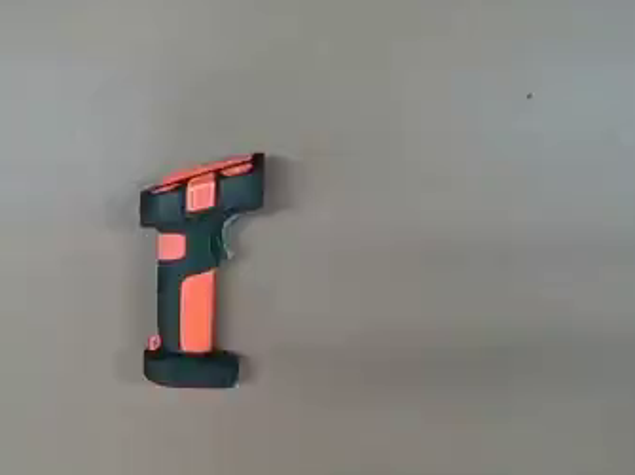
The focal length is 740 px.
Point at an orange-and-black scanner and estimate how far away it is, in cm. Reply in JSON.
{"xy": [190, 205], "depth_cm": 54.9}
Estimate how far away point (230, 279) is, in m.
0.622
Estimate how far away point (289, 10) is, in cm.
59.0
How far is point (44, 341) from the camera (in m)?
0.635
